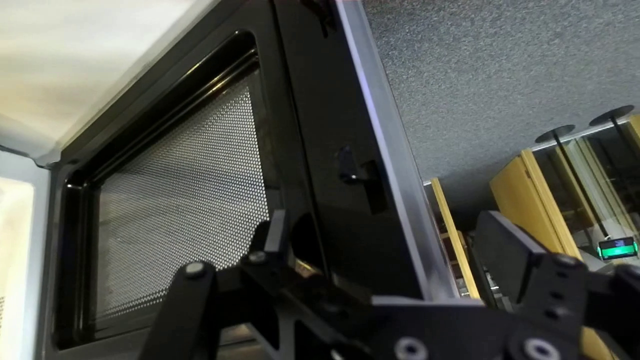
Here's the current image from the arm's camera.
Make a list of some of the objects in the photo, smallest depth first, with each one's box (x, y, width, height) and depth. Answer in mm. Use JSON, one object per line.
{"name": "black metal stand", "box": [139, 212, 501, 148], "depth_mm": 90}
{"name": "black metal stand", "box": [589, 105, 49, 55], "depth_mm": 3288}
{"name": "wooden cabinet", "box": [490, 149, 124, 211], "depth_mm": 3991}

